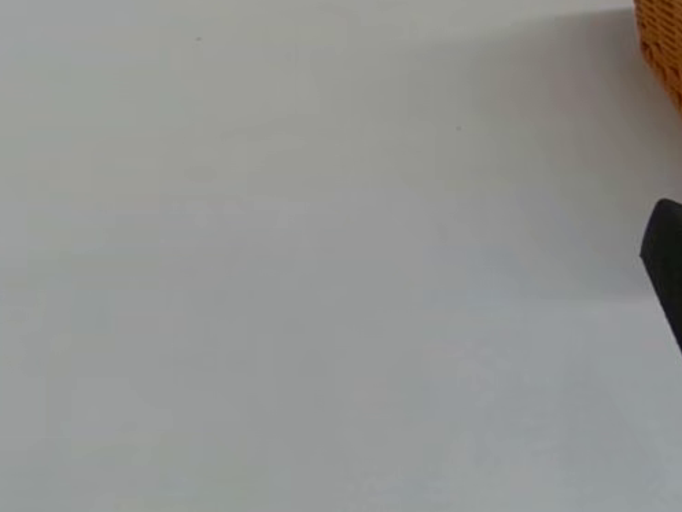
- 3D dist the point at column 22, row 109 to the point at column 291, row 41: 16 centimetres
- depth at the point at column 508, row 192: 42 centimetres
- the point at column 275, row 103 z-depth: 48 centimetres
